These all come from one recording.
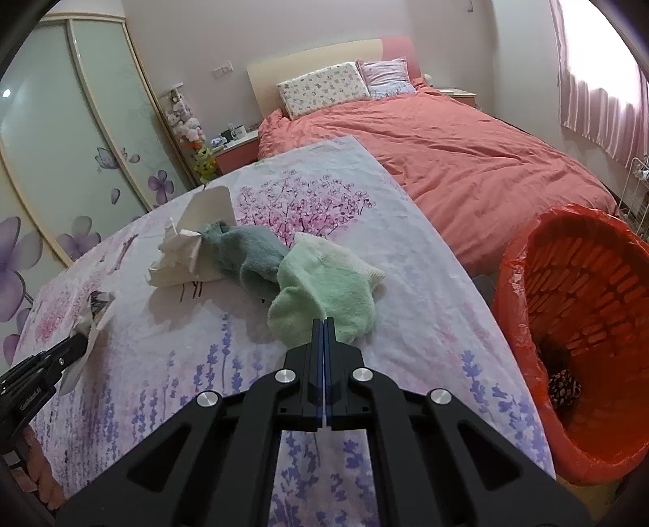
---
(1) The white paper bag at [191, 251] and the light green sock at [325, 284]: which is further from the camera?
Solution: the white paper bag
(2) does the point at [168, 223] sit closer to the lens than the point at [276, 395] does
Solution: no
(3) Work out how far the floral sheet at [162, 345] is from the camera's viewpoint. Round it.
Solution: 7 inches
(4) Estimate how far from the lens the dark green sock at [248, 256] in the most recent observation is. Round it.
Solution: 6 inches
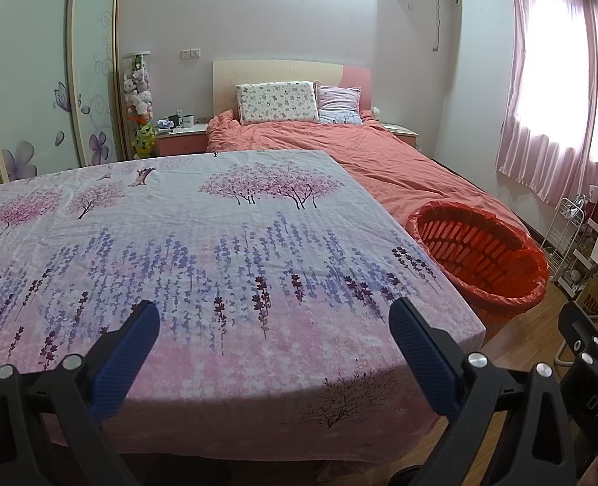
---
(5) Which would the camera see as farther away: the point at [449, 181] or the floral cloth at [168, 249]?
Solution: the point at [449, 181]
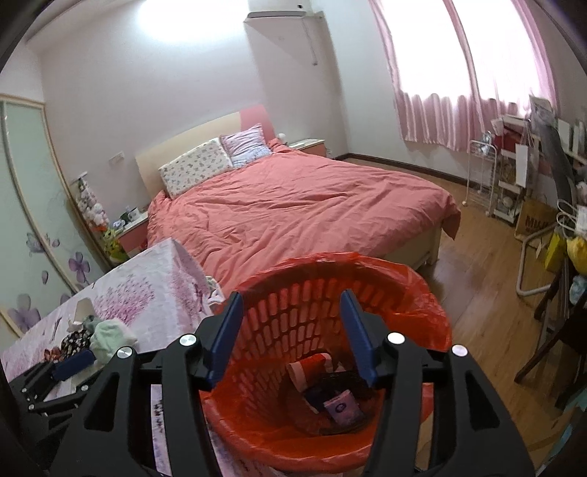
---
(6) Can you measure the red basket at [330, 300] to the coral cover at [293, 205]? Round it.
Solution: 32 inches
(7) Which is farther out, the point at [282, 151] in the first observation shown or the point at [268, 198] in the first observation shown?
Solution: the point at [282, 151] in the first observation shown
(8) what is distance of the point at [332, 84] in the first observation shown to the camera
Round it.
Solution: 62 inches
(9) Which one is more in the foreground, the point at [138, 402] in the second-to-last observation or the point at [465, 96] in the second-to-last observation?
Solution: the point at [138, 402] in the second-to-last observation
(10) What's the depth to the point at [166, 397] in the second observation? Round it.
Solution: 7 inches
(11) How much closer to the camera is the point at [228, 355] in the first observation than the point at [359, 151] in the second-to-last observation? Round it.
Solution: 59 inches
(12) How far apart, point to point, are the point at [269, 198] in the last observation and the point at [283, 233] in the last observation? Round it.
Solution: 17 inches
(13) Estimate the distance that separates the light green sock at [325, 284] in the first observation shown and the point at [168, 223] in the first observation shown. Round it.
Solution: 6 inches
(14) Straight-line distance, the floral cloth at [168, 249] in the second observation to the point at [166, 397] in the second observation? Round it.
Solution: 8 inches
